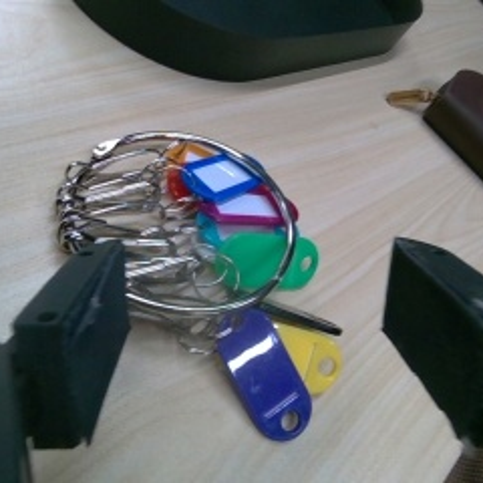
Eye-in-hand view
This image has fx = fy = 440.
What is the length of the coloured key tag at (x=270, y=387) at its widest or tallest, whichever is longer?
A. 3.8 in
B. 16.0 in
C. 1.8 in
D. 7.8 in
C.
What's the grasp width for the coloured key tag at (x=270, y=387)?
0.8 in
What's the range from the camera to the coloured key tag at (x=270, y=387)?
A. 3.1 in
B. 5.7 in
B.
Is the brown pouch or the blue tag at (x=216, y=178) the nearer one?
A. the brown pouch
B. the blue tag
B.
